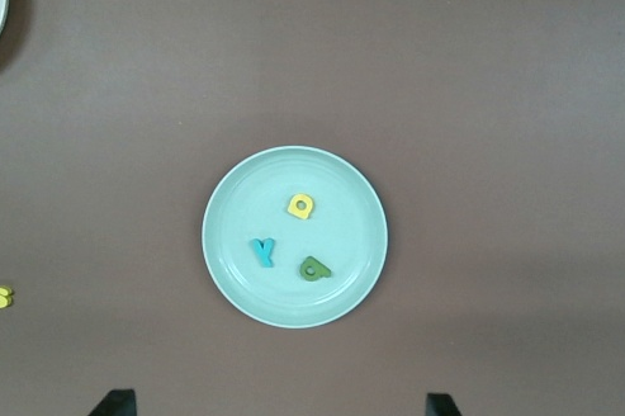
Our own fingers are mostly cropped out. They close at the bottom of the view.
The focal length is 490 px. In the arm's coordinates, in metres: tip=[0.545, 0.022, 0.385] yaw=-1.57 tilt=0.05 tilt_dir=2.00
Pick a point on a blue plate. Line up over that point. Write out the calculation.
Blue plate: pixel (268, 279)
Spot straight below the gripper: (318, 232)
Gap right in the image ≈ -0.058 m
Gap up in the image ≈ -0.053 m
Image right, in the arm's axes = (cos(yaw), sin(yaw)) = (cos(-1.57), sin(-1.57)) = (0.001, -1.000)
Image up, in the arm's axes = (-sin(yaw), cos(yaw)) = (1.000, 0.001)
Move = gap right · image right + gap up · image up = -0.058 · (0.001, -1.000) + (-0.053) · (1.000, 0.001) = (-0.053, 0.058) m
Goal = tip + move = (0.545, 0.022) + (-0.053, 0.058) = (0.492, 0.080) m
Length of the move = √((-0.053)² + 0.058²) = 0.079 m
Already lined up (within 0.02 m)? 0.079 ≥ 0.02, so no
